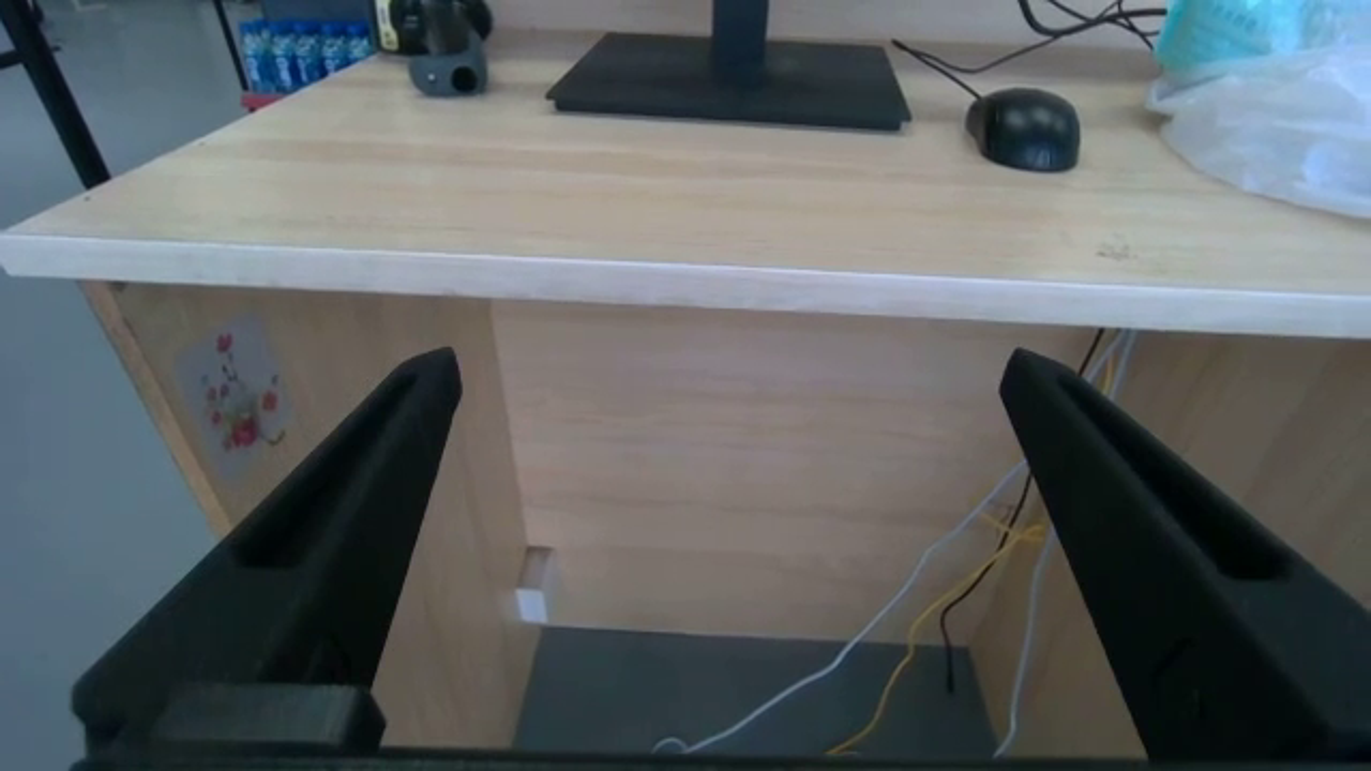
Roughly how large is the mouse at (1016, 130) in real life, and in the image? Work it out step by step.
Physical size ≈ 6.1 cm
Endpoints: (967, 130), (1078, 130)
Apparent size = 1078 - 967 = 111 px
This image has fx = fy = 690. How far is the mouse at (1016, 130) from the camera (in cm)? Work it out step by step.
Depth = focal length · physical size / apparent size = 690 · 6.1 / 111 = 37.9 cm
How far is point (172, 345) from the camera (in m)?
0.344
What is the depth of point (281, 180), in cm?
34.7
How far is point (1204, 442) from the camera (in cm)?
66.5
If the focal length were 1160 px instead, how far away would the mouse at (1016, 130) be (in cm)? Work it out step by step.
Depth = focal length · physical size / apparent size = 1160 · 6.1 / 111 = 63.7 cm
